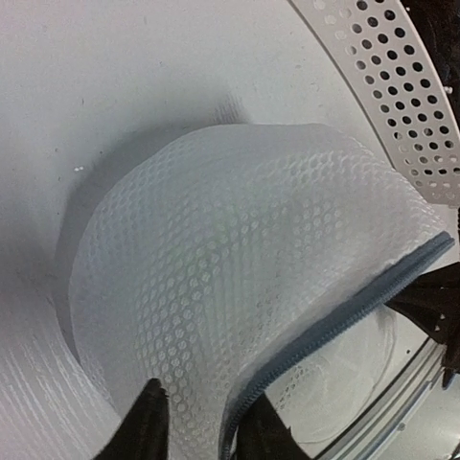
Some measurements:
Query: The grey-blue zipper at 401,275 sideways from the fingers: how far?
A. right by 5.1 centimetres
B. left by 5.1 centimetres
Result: A
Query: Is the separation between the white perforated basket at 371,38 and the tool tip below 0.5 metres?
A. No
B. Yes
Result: B
